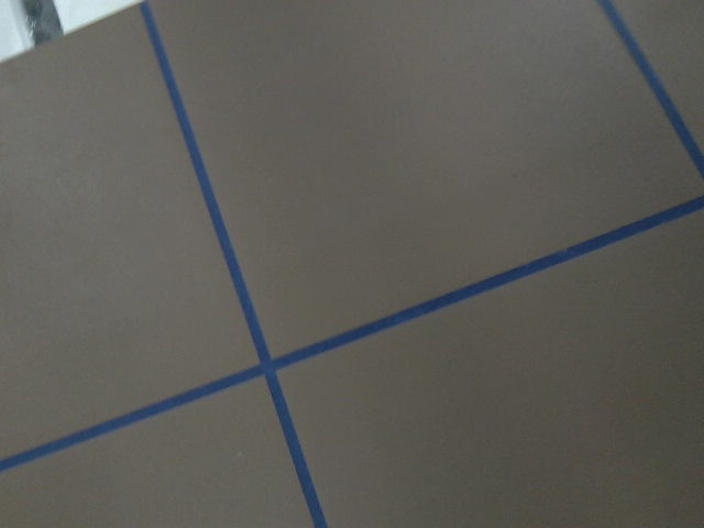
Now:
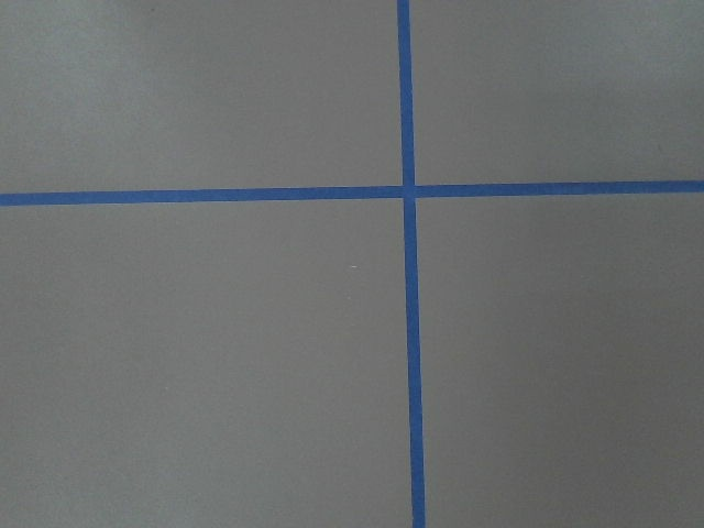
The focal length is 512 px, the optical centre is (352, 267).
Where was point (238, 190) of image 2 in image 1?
[118, 418]
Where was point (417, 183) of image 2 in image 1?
[272, 356]
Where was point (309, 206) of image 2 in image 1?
[184, 411]
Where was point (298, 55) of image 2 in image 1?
[138, 277]
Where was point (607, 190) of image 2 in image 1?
[445, 303]
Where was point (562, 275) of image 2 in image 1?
[430, 398]
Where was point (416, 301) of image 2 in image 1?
[304, 470]
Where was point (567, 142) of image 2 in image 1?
[394, 271]
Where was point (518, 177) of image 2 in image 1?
[361, 319]
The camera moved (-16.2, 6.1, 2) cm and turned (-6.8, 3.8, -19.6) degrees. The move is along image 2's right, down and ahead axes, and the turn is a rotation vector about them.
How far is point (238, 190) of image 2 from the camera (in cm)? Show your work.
In image 1: (118, 418)
Lens distortion: small
With the camera's turn undone = (118, 418) rotated by (6.8, -3.8, 19.6) degrees = (53, 266)
Shift in x = 53 - 238 = -185 px
Pixels from centre = 53 - 352 = -299 px
Depth = (focal length * move right - pixels from centre * move ahead) / shift = (512 * (-16.2) - (-299) * 2) / (-185) = (-8294.4 - (-598)) / (-185) = -7696.4 / (-185) = 41.6 cm
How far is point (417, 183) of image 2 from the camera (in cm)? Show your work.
In image 1: (272, 356)
Lens distortion: small
With the camera's turn undone = (272, 356) rotated by (6.8, -3.8, 19.6) degrees = (223, 259)
Shift in x = 223 - 417 = -194 px
Pixels from centre = 223 - 352 = -129 px
Depth = (focal length * move right - pixels from centre * move ahead) / shift = (512 * (-16.2) - (-129) * 2) / (-194) = (-8294.4 - (-258)) / (-194) = -8036.4 / (-194) = 41.4 cm
